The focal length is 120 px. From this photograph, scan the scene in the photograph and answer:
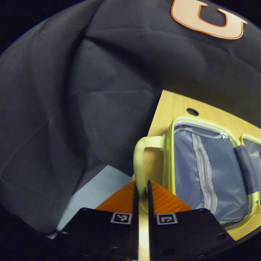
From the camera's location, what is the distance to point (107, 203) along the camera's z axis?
94 mm

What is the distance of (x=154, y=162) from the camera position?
20.9 centimetres

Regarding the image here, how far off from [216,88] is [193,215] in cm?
57.8

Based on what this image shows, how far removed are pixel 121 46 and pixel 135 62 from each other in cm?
9.9

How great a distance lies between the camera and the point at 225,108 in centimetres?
44.2

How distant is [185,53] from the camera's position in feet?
1.063

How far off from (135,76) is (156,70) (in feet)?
0.314

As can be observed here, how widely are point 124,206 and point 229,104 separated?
2.161 feet

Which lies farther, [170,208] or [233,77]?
[233,77]

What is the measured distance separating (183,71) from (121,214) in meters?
0.543

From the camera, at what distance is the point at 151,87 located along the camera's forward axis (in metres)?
0.482

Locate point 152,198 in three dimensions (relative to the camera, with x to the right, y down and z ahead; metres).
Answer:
(0.021, 0.083, 0.103)

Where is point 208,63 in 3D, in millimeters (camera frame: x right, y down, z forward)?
(305, -321, 322)

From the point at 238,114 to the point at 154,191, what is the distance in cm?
66.6

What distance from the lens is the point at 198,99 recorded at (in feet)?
1.549

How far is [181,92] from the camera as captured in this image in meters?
0.477

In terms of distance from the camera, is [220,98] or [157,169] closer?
[157,169]

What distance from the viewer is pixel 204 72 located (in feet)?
1.194

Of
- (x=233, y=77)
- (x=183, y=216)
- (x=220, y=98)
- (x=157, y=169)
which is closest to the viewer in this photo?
(x=183, y=216)

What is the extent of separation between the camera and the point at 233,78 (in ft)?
1.017

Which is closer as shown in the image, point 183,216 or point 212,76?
point 183,216

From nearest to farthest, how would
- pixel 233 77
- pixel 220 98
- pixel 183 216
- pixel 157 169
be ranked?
pixel 183 216, pixel 157 169, pixel 233 77, pixel 220 98

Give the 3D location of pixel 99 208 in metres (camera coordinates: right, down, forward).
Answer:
(-0.033, 0.085, 0.085)
